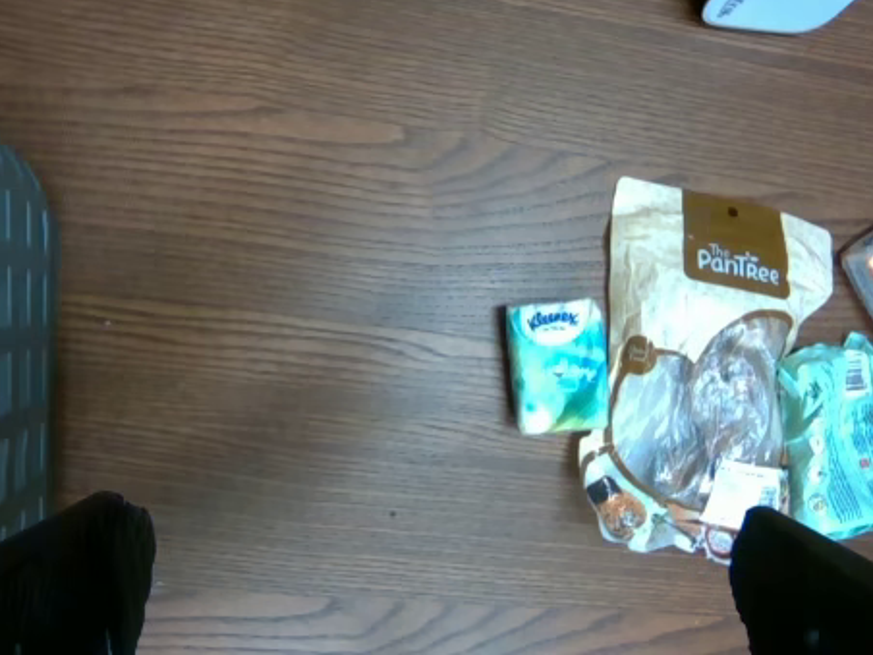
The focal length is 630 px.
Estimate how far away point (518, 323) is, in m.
0.364
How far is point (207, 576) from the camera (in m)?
0.359
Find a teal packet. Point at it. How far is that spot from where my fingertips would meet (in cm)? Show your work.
Where the fingertips would meet: at (430, 531), depth ≈ 9.5 cm
Teal packet: at (846, 503), depth ≈ 38.6 cm
Ahead = object depth - fingertip depth = 38.6 - 9.5 = 29.1 cm
Right of the fingertips ≈ 25.6 cm
Down from the fingertips ≈ 8.7 cm
Total distance = √(ahead² + right² + down²) = √(29.1² + 25.6² + 8.7²) = 39.7 cm
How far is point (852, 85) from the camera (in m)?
0.428
